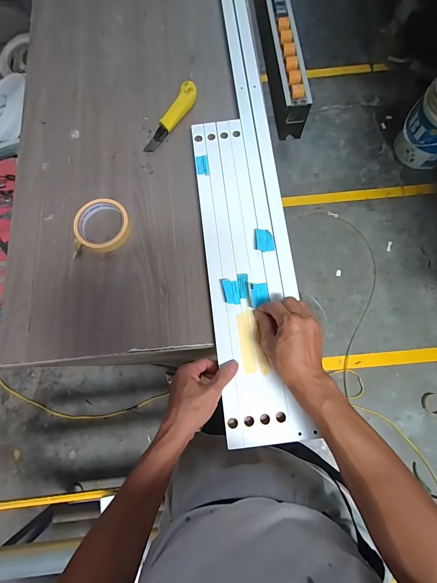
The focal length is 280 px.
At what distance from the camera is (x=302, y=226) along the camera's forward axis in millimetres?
1455

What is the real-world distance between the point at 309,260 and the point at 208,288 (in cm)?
109.1

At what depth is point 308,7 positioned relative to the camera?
1685 mm

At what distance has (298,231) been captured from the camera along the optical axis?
1.450 meters

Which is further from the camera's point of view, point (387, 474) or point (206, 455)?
point (206, 455)

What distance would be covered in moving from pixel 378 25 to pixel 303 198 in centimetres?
117.9

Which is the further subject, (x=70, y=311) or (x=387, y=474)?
(x=70, y=311)

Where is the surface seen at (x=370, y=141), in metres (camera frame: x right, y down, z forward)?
(0.850, -0.837, 1.566)

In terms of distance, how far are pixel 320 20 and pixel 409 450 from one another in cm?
239.1

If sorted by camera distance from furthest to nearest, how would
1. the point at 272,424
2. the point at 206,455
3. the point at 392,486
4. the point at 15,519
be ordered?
1. the point at 15,519
2. the point at 206,455
3. the point at 272,424
4. the point at 392,486

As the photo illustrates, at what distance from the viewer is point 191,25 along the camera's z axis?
0.617 m

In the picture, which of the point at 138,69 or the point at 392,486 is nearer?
the point at 392,486

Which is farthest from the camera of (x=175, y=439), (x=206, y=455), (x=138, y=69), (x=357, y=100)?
(x=357, y=100)

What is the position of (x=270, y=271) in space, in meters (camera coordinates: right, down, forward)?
(0.086, -0.032, 0.460)

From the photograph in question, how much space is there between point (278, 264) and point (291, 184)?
122.9 cm

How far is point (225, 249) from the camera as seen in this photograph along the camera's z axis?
0.472 m

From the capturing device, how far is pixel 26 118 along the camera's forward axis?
22.77 inches

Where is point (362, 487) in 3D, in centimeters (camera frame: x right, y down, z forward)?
(14.6, 19.9, 28.5)

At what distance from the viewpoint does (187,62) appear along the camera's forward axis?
0.594 meters

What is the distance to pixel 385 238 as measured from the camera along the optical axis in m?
1.432

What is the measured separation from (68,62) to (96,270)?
47.7cm

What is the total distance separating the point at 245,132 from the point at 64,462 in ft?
4.721

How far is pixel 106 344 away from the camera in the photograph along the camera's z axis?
450 millimetres
